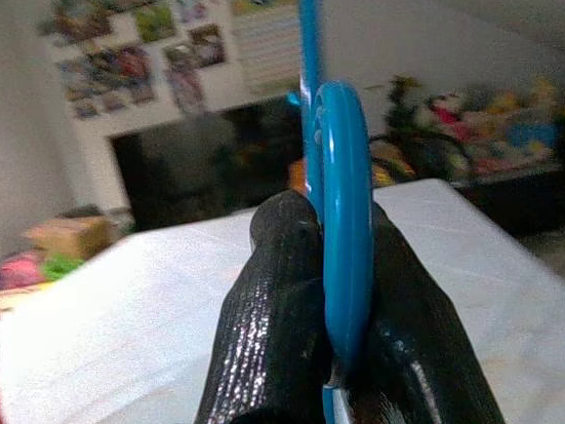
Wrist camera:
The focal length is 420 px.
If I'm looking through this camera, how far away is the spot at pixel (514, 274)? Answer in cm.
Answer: 43.9 cm
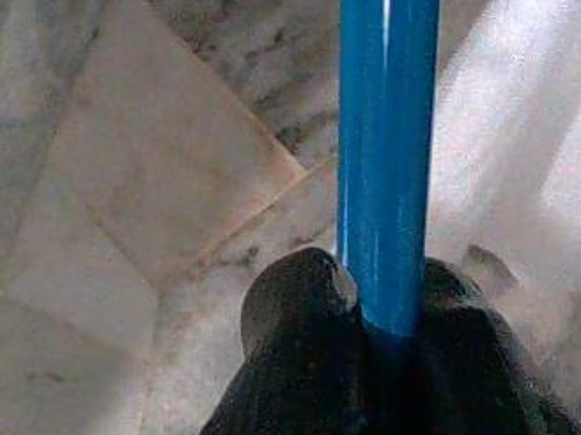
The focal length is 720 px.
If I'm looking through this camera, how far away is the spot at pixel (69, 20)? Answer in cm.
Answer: 88.0 cm
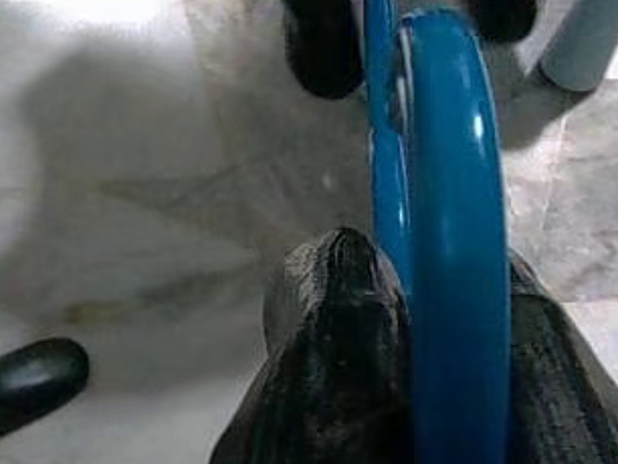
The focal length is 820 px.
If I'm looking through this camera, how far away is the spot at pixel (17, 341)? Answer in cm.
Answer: 79.5 cm
